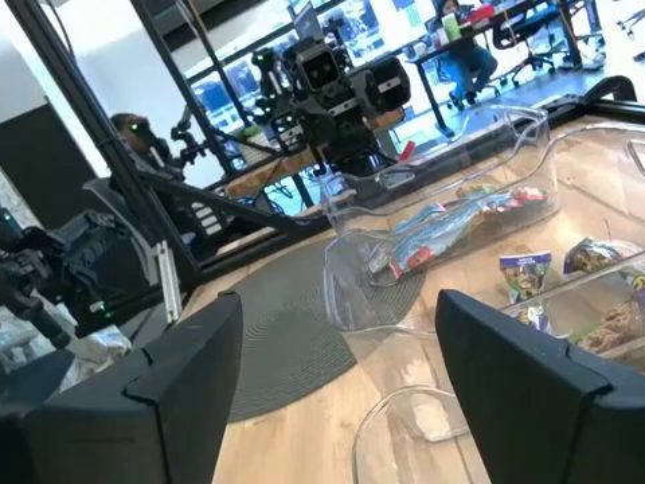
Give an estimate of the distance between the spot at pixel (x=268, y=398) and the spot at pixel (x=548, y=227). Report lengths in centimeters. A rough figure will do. 33 centimeters.
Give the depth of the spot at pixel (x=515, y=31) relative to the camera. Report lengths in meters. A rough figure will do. 4.30 meters.
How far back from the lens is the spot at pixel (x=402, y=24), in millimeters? 4326 millimeters.
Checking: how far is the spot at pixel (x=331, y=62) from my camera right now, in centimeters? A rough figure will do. 60 centimeters.
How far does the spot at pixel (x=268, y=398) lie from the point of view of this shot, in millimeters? 416 millimeters.
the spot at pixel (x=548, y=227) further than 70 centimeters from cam No.
